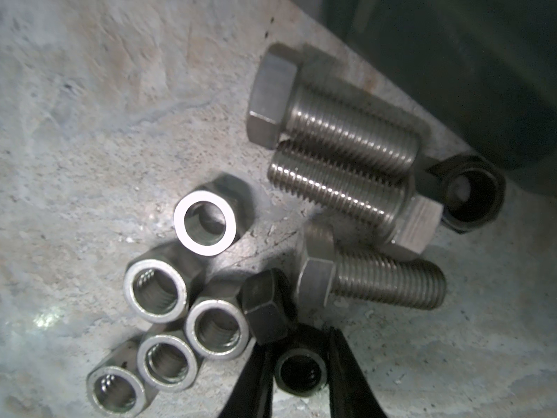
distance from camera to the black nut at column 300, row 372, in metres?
0.089 m
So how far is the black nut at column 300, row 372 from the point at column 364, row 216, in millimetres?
61 mm
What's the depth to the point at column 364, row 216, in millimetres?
67 mm
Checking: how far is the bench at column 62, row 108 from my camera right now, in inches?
3.6 in
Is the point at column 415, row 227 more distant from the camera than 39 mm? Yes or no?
yes
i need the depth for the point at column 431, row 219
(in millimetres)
59 mm
